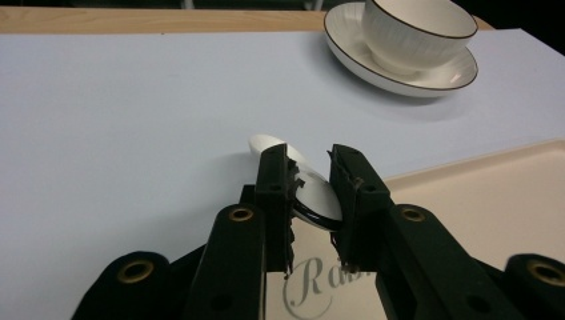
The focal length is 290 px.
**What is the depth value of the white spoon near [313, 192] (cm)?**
Somewhere near 9.8 centimeters.

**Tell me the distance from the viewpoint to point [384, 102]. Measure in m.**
I'd estimate 0.305 meters.

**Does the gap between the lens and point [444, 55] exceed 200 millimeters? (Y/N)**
Y

